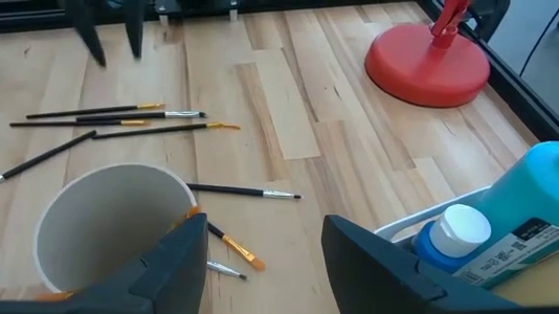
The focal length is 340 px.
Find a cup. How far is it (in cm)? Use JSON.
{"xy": [116, 209], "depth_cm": 21.9}
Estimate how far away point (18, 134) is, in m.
0.39
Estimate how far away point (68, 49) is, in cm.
48.1
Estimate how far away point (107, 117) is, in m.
0.40
